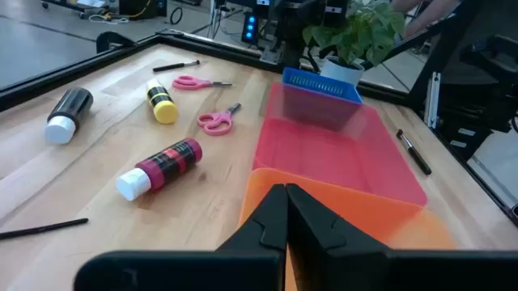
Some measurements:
<question>For the yellow bottle, is its width over 0.05 meters?</question>
<answer>Nope</answer>
<question>Tell me the distance between the camera and the pink-handled scissors @ (186, 82). In meters, please.</question>
<answer>0.53 meters</answer>
